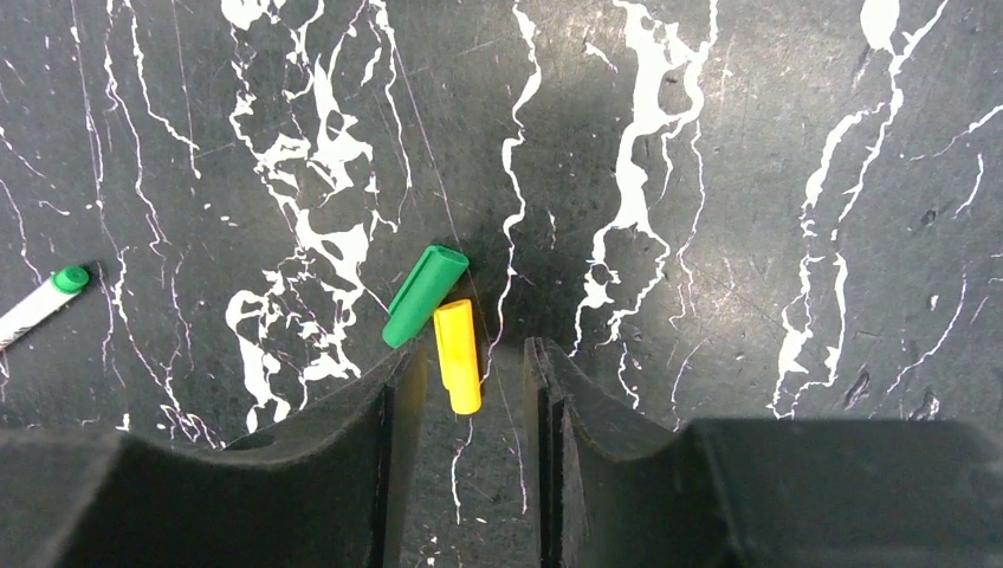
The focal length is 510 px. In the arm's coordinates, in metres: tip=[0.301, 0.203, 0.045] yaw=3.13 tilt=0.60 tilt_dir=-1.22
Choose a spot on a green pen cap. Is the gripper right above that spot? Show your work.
Green pen cap: at (440, 266)
Where the gripper would land: (497, 311)
Offset right in the image ≈ -0.017 m
Offset up in the image ≈ 0.018 m
Image right, in the arm's axes = (cos(yaw), sin(yaw)) = (cos(3.13), sin(3.13)) = (-1.000, 0.012)
Image up, in the arm's axes = (-sin(yaw), cos(yaw)) = (-0.012, -1.000)
Move = offset right · image right + offset up · image up = -0.017 · (-1.000, 0.012) + 0.018 · (-0.012, -1.000) = (0.017, -0.018) m
New position = tip + move = (0.301, 0.203) + (0.017, -0.018) = (0.318, 0.185) m
Distance to move = √(0.017² + (-0.018)²) = 0.025 m
Lined up (within 0.02 m)? 0.025 ≥ 0.02, so no
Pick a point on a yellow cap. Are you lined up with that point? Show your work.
Yellow cap: at (454, 316)
Where the gripper would land: (497, 311)
Offset right in the image ≈ -0.013 m
Offset up in the image ≈ 0.000 m
Image right, in the arm's axes = (cos(yaw), sin(yaw)) = (cos(3.13), sin(3.13)) = (-1.000, 0.012)
Image up, in the arm's axes = (-sin(yaw), cos(yaw)) = (-0.012, -1.000)
Move = offset right · image right + offset up · image up = -0.013 · (-1.000, 0.012) + 0.000 · (-0.012, -1.000) = (0.013, 0.000) m
New position = tip + move = (0.301, 0.203) + (0.013, 0.000) = (0.314, 0.203) m
Distance to move = √(0.013² + 0.000²) = 0.013 m
Lined up (within 0.02 m)? 0.013 < 0.02, so yes
